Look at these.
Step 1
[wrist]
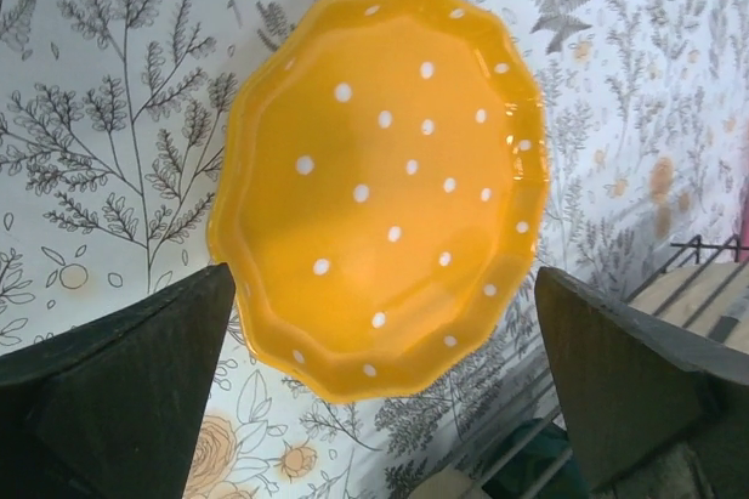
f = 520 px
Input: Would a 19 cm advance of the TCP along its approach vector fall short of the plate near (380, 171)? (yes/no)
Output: No
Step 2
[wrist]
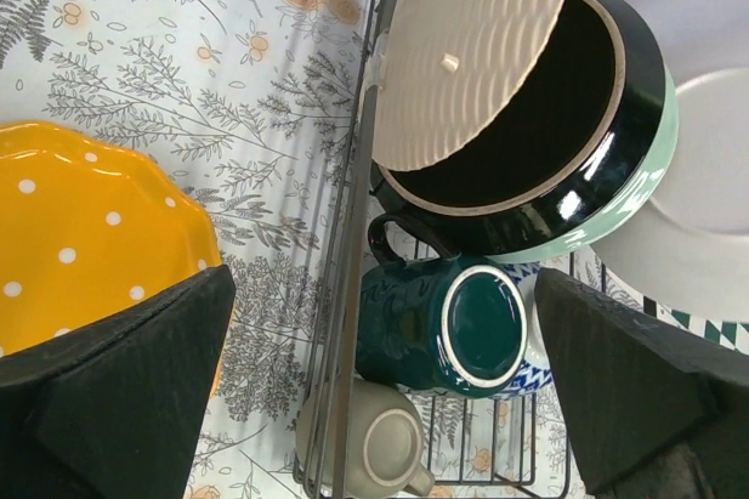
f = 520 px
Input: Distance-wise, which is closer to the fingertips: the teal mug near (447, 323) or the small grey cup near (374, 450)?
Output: The teal mug
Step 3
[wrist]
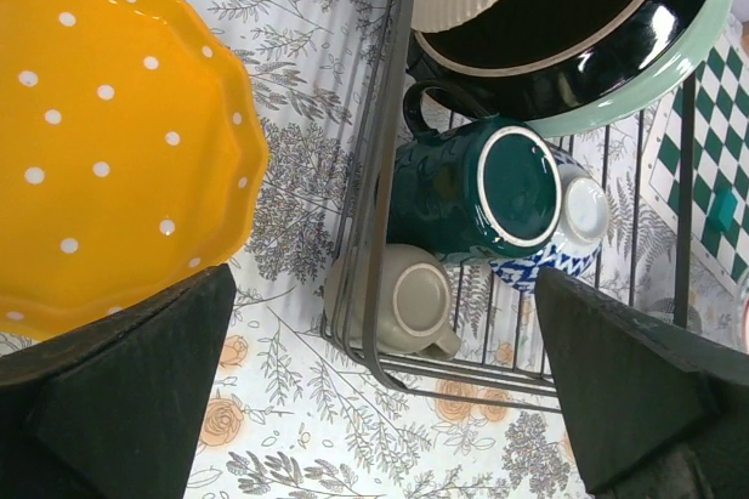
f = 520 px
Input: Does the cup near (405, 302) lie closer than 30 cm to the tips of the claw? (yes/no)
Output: Yes
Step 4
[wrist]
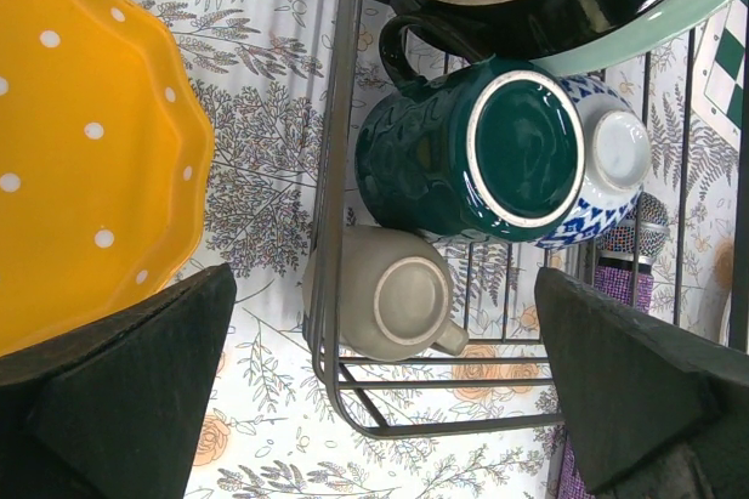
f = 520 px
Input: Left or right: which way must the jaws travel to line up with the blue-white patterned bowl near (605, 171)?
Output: Right
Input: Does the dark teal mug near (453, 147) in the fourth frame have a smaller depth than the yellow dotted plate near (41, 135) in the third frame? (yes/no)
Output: Yes
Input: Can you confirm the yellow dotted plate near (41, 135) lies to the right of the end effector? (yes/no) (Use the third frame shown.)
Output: No
